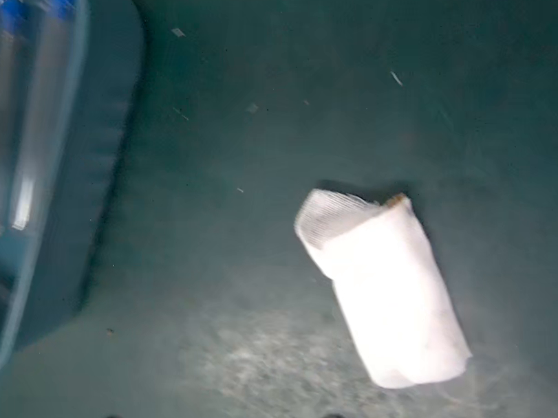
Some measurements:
Camera distance of the wipe (inches)? Leave out the unit. 8.5
How wide does the hand have to open to take the wipe (inches)? Leave out the unit. 1.9
